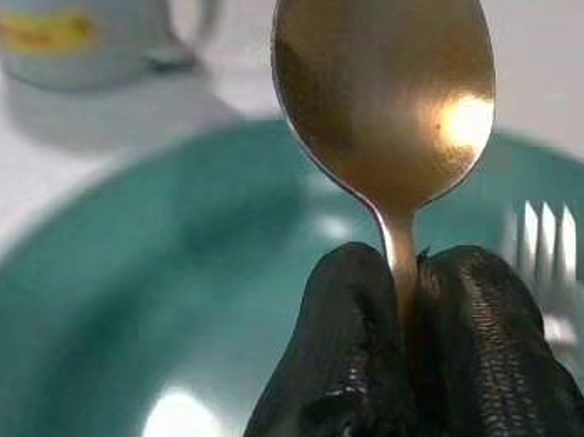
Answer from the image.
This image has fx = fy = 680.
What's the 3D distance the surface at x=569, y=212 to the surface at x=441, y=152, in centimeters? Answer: 8.9
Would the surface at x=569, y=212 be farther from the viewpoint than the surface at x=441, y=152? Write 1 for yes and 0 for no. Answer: 1
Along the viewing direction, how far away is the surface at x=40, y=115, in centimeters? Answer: 25.2
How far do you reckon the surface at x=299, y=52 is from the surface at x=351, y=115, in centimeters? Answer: 1.4
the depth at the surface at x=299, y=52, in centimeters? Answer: 11.8
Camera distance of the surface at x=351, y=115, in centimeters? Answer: 11.7
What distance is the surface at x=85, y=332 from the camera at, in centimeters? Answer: 17.2
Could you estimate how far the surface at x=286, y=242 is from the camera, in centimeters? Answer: 19.4
